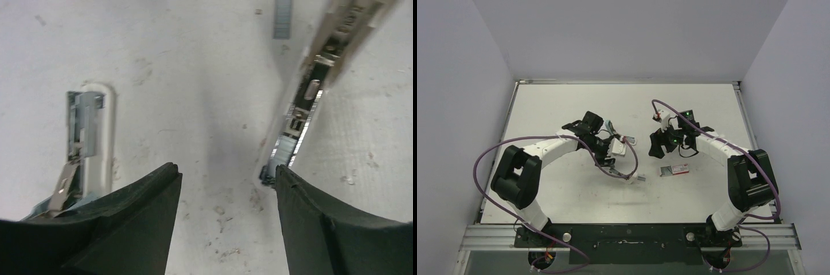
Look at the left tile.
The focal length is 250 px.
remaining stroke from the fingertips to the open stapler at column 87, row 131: 0.052 m
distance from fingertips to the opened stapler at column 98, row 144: 0.135 m
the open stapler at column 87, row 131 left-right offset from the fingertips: left 0.117 m
